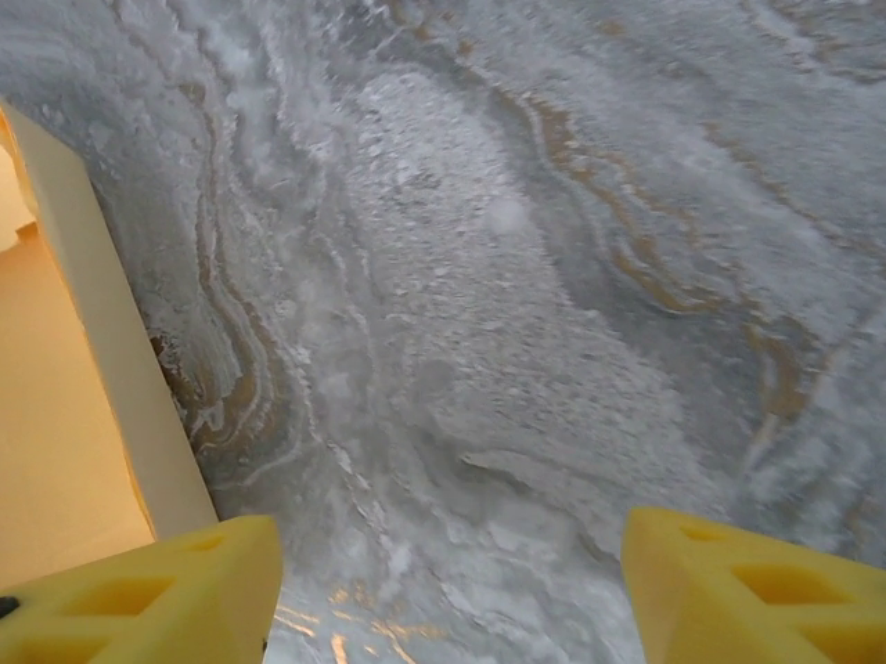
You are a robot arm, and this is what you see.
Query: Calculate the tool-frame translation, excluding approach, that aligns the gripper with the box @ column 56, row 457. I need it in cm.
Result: The gripper should go 11.6 centimeters to the left and 2.9 centimeters down.
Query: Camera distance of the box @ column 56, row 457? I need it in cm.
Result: Roughly 15.8 centimeters from the viewpoint.
